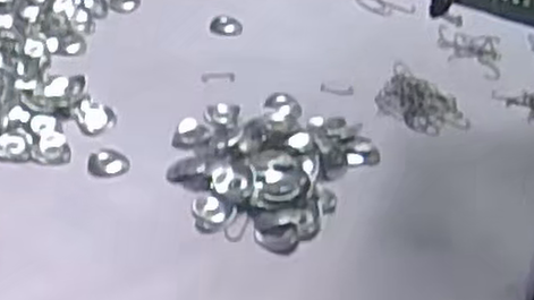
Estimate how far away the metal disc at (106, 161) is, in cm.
75.7
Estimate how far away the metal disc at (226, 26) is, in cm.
95.4
